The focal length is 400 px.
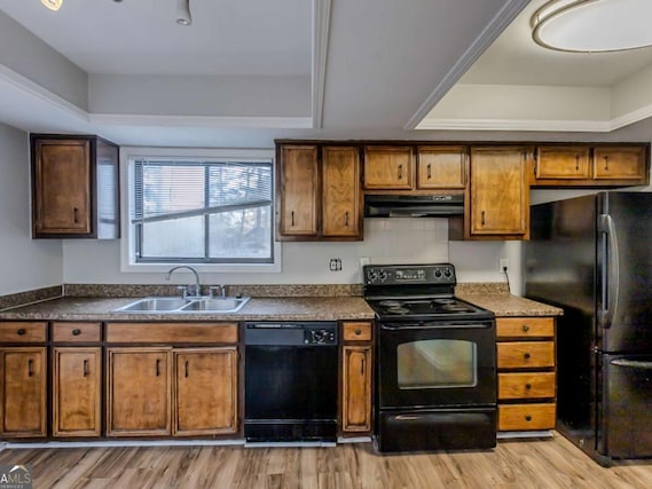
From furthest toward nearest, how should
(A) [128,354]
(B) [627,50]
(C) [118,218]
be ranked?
(C) [118,218]
(A) [128,354]
(B) [627,50]

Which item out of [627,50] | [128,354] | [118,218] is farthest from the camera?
[118,218]

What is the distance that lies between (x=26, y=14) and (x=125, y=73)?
0.66 metres

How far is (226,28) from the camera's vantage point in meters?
2.15

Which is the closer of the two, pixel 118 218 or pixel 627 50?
pixel 627 50

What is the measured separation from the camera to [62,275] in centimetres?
330

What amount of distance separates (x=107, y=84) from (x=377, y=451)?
3.05 meters

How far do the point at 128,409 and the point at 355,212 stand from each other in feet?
6.89

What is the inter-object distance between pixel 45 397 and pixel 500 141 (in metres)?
3.72

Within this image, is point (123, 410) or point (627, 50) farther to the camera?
point (123, 410)

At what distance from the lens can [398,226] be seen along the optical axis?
341 centimetres

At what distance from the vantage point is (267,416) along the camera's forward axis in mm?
2675

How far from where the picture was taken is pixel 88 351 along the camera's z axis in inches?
104

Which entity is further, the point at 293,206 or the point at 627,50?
the point at 293,206

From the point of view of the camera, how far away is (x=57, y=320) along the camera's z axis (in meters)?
2.62

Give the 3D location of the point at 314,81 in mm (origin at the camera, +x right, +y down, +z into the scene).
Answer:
(-58, -825, 2010)

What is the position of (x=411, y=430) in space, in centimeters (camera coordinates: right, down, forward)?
(57, 123, 262)

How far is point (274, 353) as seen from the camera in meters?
2.67

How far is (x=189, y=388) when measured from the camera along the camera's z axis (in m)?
2.67

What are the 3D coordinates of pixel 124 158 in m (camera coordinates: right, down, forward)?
(-1.69, -0.72, 3.32)

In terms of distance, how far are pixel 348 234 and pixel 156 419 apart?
187 cm

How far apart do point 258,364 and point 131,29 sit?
213cm

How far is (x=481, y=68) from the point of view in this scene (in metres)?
2.55
